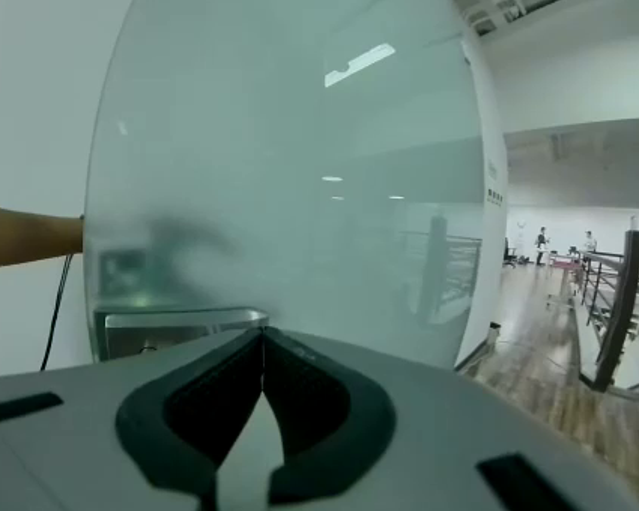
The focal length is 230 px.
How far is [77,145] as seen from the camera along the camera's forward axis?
269 mm

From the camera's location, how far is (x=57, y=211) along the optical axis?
27.3 centimetres

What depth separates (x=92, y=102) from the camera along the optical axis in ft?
0.86

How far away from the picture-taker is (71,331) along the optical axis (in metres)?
0.29
